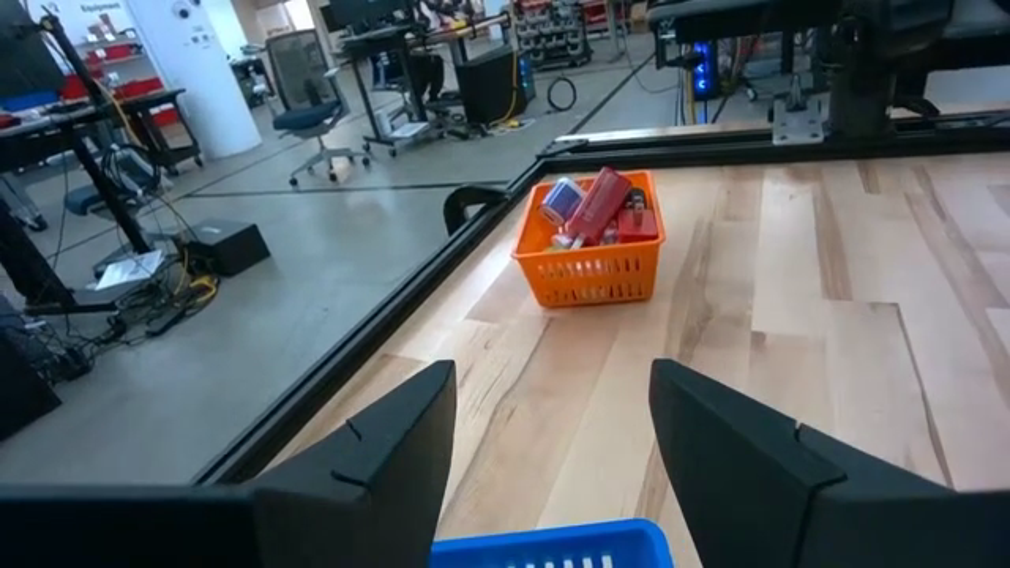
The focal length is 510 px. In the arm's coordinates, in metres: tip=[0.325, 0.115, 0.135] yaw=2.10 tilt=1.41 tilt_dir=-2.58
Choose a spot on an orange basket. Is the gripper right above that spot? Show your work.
Orange basket: pixel (589, 254)
Where the gripper would land: below the picture
Error right in the picture ~ 0.028 m
Error up in the picture ~ 0.254 m
Picture right, in the arm's axes = (cos(yaw), sin(yaw)) = (cos(2.10), sin(2.10)) = (-0.505, 0.863)
Picture up, in the arm's axes = (-sin(yaw), cos(yaw)) = (-0.863, -0.505)
Move = error right * picture right + error up * picture up = 0.028 * (-0.505, 0.863) + 0.254 * (-0.863, -0.505) = (-0.233, -0.104) m
Goal = tip + move = (0.325, 0.115) + (-0.233, -0.104) = (0.092, 0.011) m
Distance to move = sqrt((-0.233)**2 + (-0.104)**2) = 0.255 m
Lined up (within 0.02 m)? 0.255 >= 0.02, so no
